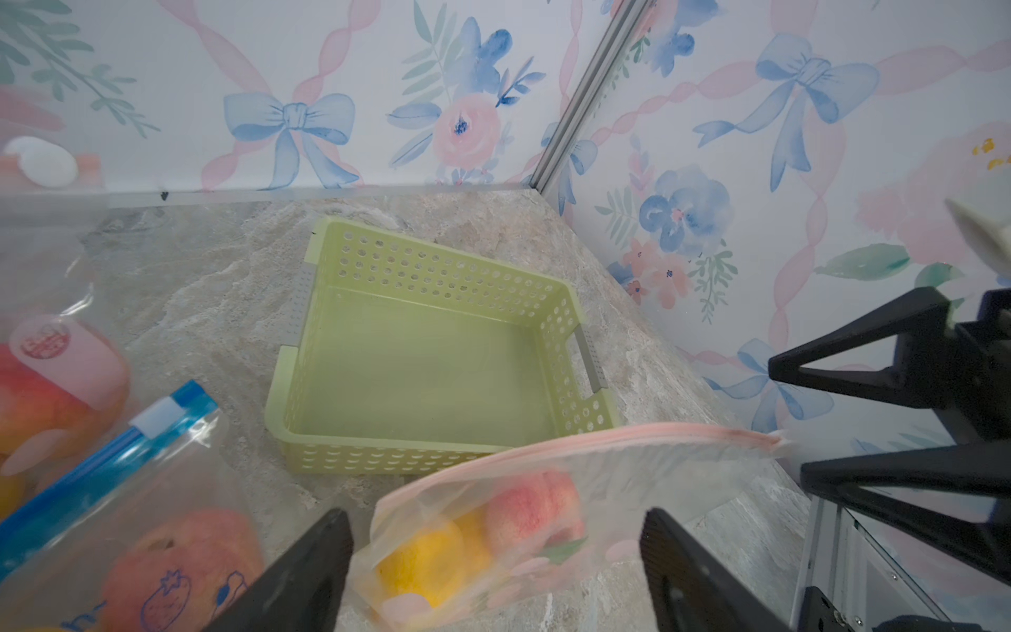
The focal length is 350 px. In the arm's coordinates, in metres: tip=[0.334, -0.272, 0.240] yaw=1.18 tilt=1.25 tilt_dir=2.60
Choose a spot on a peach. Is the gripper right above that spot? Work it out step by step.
Peach: at (195, 562)
Where the gripper would land: (365, 616)
Gap right in the picture ≈ -0.091 m
Gap up in the picture ≈ 0.007 m
Picture right, in the arm's axes = (cos(yaw), sin(yaw)) = (cos(1.18), sin(1.18)) = (0.381, 0.925)
Picture up, in the arm's axes = (-sin(yaw), cos(yaw)) = (-0.925, 0.381)
Move = gap right × picture right + gap up × picture up = -0.091 × (0.381, 0.925) + 0.007 × (-0.925, 0.381) = (-0.041, -0.082) m
Goal = tip + move = (0.334, -0.272) + (-0.041, -0.082) = (0.293, -0.354) m
Distance to move = √((-0.041)² + (-0.082)²) = 0.092 m
Lined up (within 0.02 m)? 0.092 ≥ 0.02, so no
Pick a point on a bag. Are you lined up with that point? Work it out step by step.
Bag: at (131, 549)
Where the gripper would land: (365, 616)
Gap right in the picture ≈ -0.107 m
Gap up in the picture ≈ 0.005 m
Picture right, in the arm's axes = (cos(yaw), sin(yaw)) = (cos(1.18), sin(1.18)) = (0.381, 0.925)
Picture up, in the arm's axes = (-sin(yaw), cos(yaw)) = (-0.925, 0.381)
Move = gap right × picture right + gap up × picture up = -0.107 × (0.381, 0.925) + 0.005 × (-0.925, 0.381) = (-0.045, -0.097) m
Goal = tip + move = (0.334, -0.272) + (-0.045, -0.097) = (0.289, -0.369) m
Distance to move = √((-0.045)² + (-0.097)²) = 0.107 m
Lined up (within 0.02 m)? 0.107 ≥ 0.02, so no
